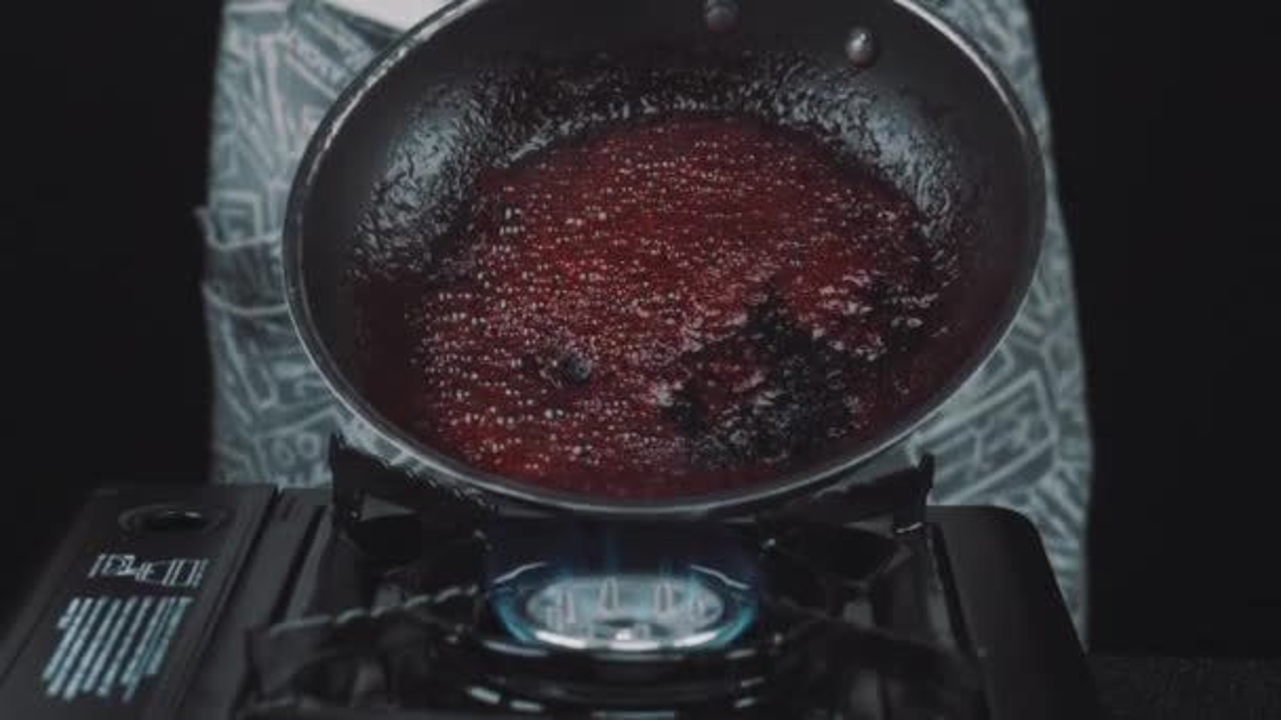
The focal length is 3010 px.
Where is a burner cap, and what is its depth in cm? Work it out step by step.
Pixel: (626, 590)
Endpoints: (489, 590), (757, 590)
Apparent size = 757 − 489 = 268 px
True size ≈ 9.1 cm
Depth = focal length × true size / apparent size = 3010 × 9.1 / 268 = 102.2 cm
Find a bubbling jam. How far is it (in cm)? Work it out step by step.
Pixel: (660, 312)
Endpoints: (365, 358), (934, 266)
Apparent size = √((934 − 365)² + (358 − 266)²) = 576 px
True size ≈ 20.1 cm
Depth = focal length × true size / apparent size = 3010 × 20.1 / 576 = 105.0 cm
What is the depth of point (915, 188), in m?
1.084
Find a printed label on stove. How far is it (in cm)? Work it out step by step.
Pixel: (110, 645)
Endpoints: (45, 685), (192, 598)
Apparent size = √((192 − 45)² + (685 − 598)²) = 171 px
True size ≈ 5.8 cm
Depth = focal length × true size / apparent size = 3010 × 5.8 / 171 = 102.1 cm
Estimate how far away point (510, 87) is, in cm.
111.8
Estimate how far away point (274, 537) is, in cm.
110.9
